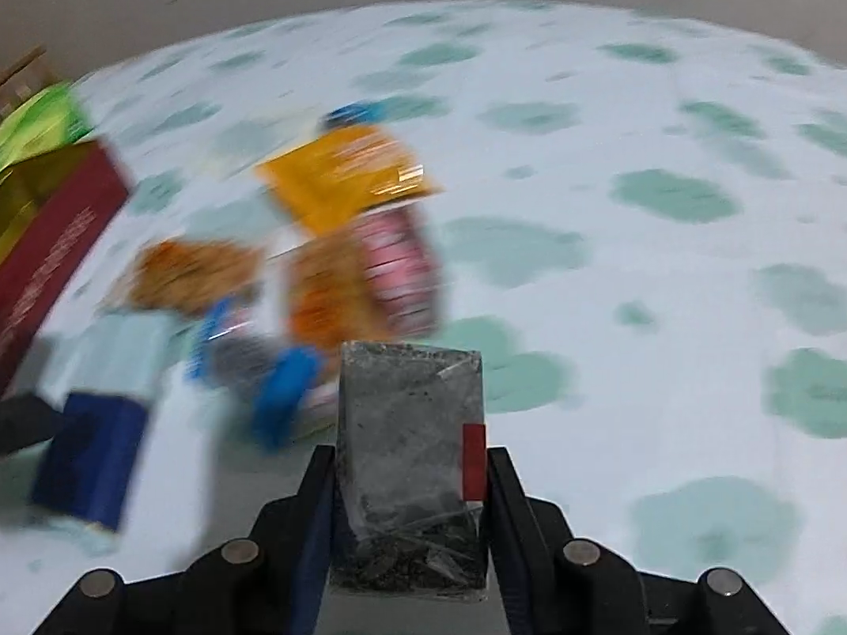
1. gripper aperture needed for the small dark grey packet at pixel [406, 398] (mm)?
around 26 mm
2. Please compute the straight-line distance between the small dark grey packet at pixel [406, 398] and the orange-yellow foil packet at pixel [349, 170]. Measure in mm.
around 163 mm
